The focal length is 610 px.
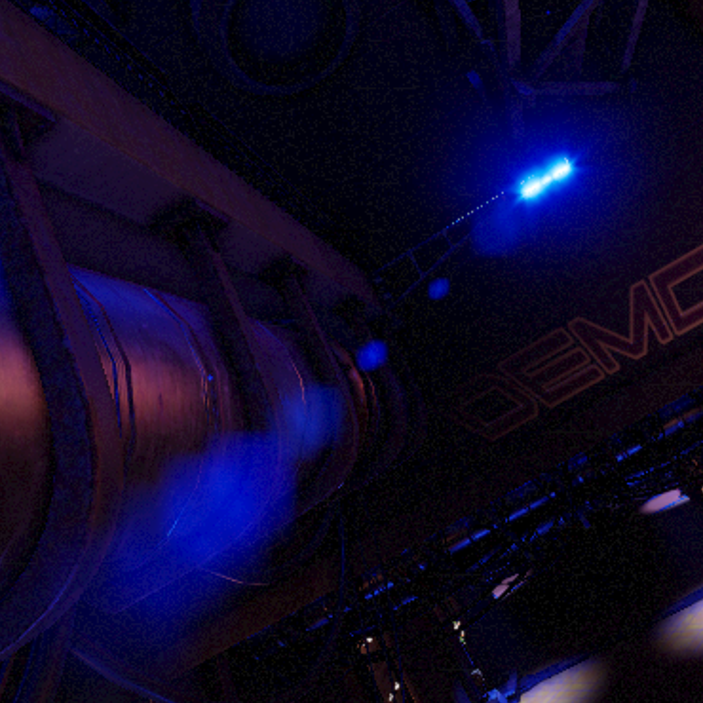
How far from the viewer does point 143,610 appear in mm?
10822

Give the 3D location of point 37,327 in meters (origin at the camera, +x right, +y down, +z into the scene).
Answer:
(-1.10, -0.10, 2.28)

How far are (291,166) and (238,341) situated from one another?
26.9ft

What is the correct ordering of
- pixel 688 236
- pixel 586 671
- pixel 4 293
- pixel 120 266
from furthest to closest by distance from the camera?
pixel 586 671 > pixel 688 236 > pixel 120 266 > pixel 4 293

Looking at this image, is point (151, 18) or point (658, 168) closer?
point (658, 168)

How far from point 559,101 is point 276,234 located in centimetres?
654

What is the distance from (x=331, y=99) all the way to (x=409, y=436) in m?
6.43

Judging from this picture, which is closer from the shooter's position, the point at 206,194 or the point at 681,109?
the point at 206,194

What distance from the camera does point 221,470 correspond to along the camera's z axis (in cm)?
356

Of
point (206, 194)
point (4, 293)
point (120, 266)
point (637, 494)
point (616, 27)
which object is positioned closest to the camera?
point (4, 293)

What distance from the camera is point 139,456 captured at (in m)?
2.81

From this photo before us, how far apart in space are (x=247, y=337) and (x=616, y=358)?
6891 millimetres

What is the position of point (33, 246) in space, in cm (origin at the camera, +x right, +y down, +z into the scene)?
(-114, -40, 232)

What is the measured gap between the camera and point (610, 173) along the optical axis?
9249 mm

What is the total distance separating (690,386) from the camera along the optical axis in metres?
8.39

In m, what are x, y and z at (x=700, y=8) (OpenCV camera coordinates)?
(5.44, -5.35, 8.67)

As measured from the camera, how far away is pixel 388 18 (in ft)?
36.1

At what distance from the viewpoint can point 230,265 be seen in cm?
485

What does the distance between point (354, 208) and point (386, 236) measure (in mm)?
832

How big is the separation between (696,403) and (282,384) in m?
10.7

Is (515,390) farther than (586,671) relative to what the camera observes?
No

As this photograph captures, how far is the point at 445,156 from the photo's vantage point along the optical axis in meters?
10.2

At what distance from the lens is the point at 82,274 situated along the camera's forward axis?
3.03 meters
